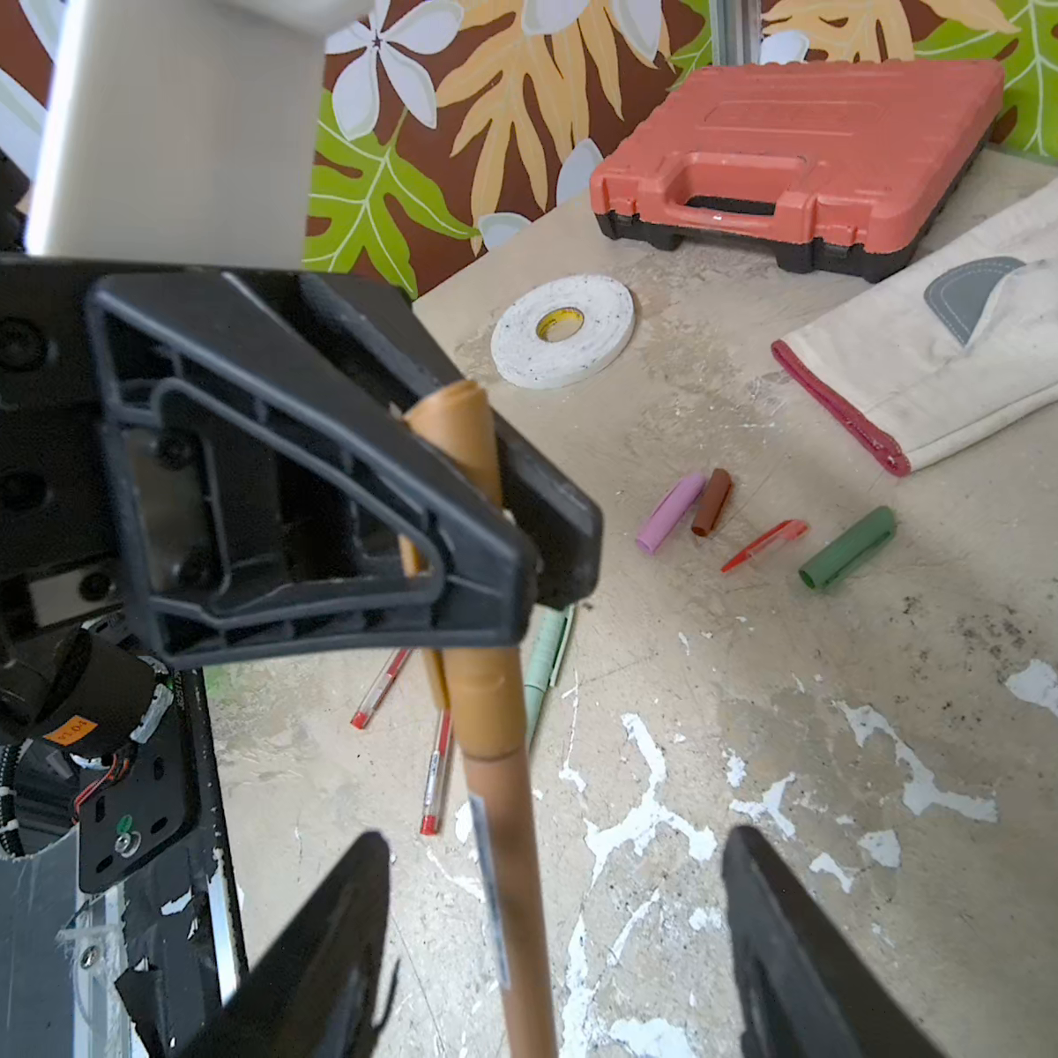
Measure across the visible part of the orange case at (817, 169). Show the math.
Actual span ≈ 27.0 cm
Endpoints: (601, 165), (965, 172)
Apparent span = √((965 - 601)² + (172 - 165)²) = 364 px
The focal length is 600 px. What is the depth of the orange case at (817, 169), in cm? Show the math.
Distance from the camera = focal length × actual span / apparent span = 600 × 27.0 / 364 = 44.5 cm
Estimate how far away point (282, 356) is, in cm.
9.2
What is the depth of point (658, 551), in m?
0.357
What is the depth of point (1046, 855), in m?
0.231
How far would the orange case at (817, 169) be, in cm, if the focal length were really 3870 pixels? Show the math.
Distance from the camera = focal length × actual span / apparent span = 3870 × 27.0 / 364 = 287.1 cm
